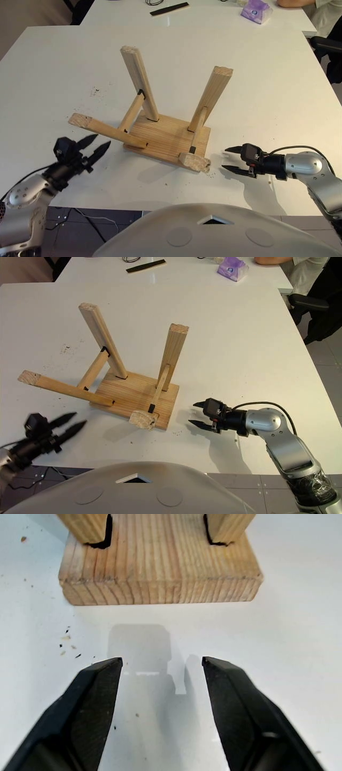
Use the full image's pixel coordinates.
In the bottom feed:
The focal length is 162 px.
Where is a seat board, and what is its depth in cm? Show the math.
Position in the image: (161, 564)
Endpoints: (62, 560), (255, 556)
Span in the image = sqrt((255 - 62)**2 + (560 - 556)**2) = 193 px
Physical span ~ 15.9 cm
Distance = focal length * physical span / span in the image = 162 * 15.9 / 193 = 13.3 cm
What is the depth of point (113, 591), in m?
0.13
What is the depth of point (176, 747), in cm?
10.8
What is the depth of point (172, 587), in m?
0.13
